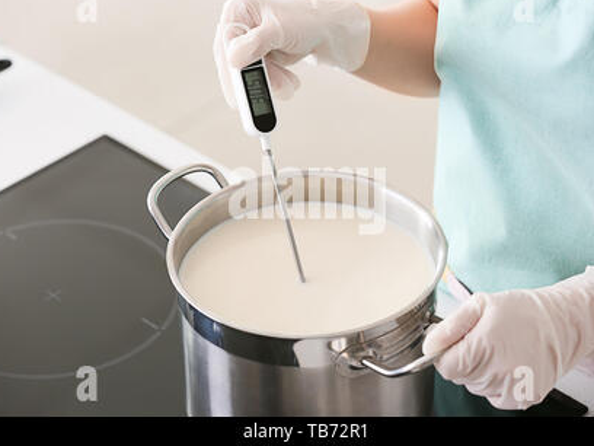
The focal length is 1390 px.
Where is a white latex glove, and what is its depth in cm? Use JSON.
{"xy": [288, 37], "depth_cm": 134.2}
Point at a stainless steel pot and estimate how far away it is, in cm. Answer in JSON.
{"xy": [303, 360], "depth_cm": 101.6}
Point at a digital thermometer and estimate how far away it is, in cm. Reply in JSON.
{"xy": [262, 126], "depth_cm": 120.8}
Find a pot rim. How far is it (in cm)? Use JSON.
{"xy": [288, 175], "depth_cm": 119.6}
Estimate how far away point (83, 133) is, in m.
1.550
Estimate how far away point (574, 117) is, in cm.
128.0
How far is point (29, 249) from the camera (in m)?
1.382
